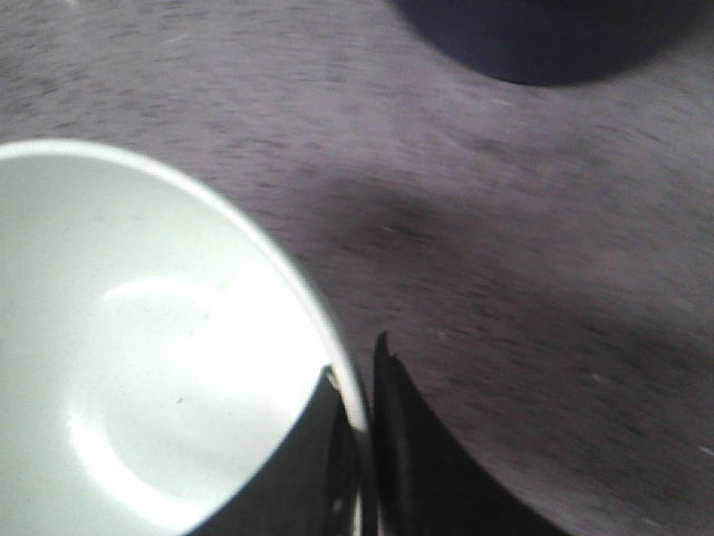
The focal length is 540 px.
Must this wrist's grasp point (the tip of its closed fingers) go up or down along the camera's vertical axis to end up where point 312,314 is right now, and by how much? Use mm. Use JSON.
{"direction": "up", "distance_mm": 20}

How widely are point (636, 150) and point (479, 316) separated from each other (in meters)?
0.091

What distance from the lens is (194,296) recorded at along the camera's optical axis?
0.145m

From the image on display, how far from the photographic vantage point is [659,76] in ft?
0.728

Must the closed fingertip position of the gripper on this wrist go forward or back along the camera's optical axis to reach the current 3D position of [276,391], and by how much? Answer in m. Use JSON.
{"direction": "forward", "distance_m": 0.024}

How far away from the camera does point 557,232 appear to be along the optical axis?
0.221 meters

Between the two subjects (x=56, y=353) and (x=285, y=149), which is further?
(x=285, y=149)

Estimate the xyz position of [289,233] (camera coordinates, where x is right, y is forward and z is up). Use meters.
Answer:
(-0.031, 0.239, 0.010)

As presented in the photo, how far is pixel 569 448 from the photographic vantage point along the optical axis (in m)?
0.211

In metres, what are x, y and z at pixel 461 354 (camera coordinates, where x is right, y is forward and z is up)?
(0.041, 0.221, -0.040)

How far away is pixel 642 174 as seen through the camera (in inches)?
8.60

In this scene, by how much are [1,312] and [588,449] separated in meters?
0.201

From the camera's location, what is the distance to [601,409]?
0.210m

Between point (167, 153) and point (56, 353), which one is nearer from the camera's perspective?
point (56, 353)

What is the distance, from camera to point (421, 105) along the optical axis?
236 mm

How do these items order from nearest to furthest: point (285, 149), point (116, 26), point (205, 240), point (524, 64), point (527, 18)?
1. point (205, 240)
2. point (527, 18)
3. point (524, 64)
4. point (285, 149)
5. point (116, 26)

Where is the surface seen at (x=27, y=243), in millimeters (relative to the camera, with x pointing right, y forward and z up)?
(-83, 137, 3)

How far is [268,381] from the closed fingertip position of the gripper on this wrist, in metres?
0.035

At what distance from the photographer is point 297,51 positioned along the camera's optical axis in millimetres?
249

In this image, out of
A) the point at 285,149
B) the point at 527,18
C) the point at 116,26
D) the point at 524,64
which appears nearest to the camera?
the point at 527,18

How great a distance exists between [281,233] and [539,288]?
0.362 ft

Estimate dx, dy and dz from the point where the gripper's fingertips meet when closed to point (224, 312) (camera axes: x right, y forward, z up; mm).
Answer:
(-37, 27, 17)

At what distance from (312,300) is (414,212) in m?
0.125

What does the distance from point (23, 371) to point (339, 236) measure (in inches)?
4.94

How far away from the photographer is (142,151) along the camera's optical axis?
0.838 feet

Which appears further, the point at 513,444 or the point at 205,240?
the point at 513,444

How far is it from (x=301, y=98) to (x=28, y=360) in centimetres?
15.2
